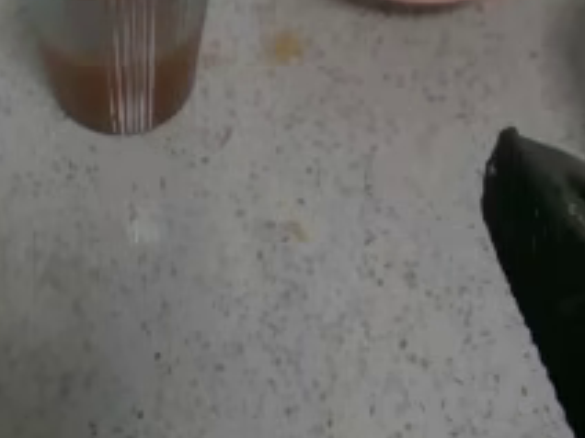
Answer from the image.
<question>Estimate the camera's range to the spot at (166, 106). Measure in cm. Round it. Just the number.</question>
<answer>41</answer>
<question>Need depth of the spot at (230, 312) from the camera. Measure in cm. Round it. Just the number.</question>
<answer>39</answer>
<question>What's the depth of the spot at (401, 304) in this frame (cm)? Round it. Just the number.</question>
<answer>40</answer>
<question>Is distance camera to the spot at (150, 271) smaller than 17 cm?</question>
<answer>no</answer>
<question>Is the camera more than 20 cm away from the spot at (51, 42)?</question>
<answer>yes</answer>
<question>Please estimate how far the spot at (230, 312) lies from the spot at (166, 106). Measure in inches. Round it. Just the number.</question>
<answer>4</answer>
